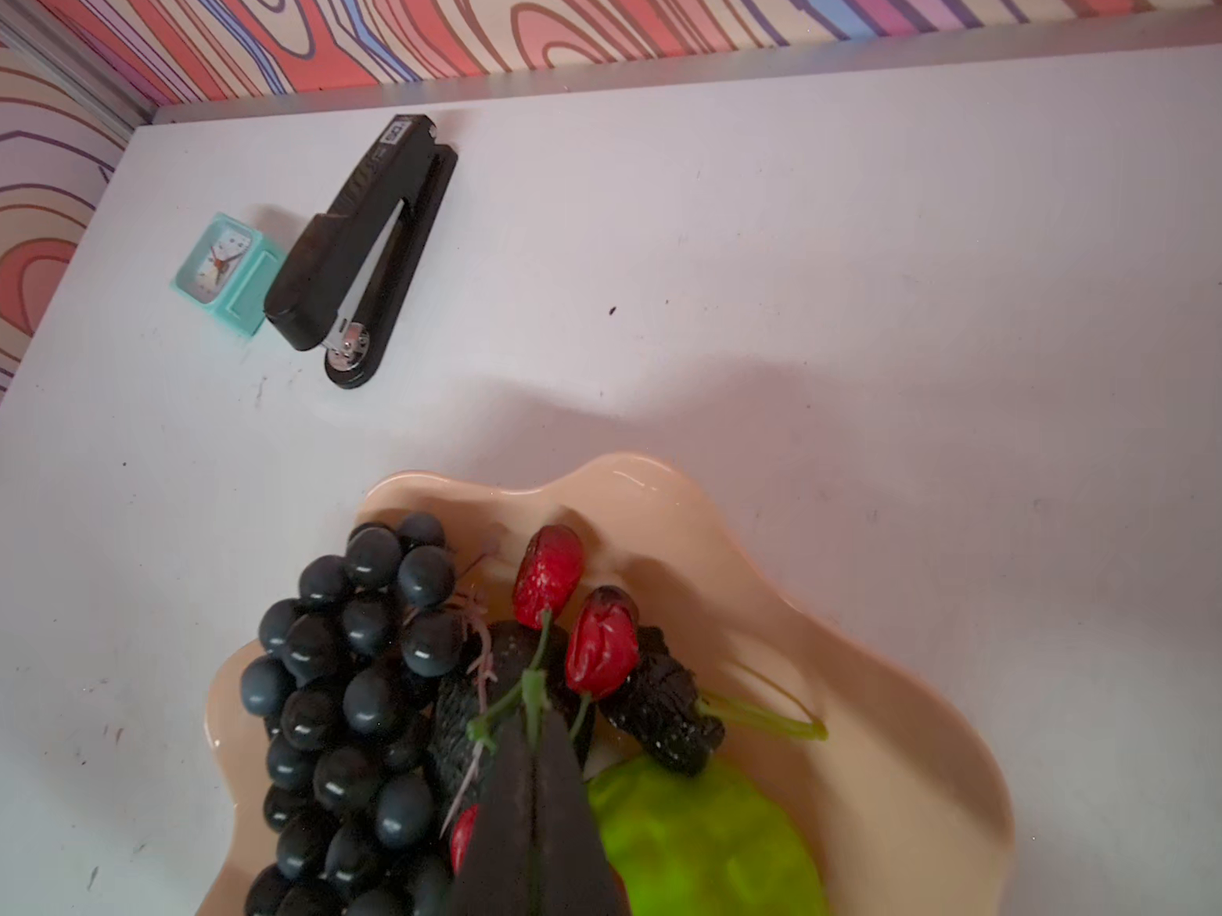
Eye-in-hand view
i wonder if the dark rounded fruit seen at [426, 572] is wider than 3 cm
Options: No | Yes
No

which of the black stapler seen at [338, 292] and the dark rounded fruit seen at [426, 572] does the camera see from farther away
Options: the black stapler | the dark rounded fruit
the black stapler

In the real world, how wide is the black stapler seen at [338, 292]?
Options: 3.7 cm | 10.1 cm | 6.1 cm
6.1 cm

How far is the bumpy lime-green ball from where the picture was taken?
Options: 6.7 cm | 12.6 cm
12.6 cm

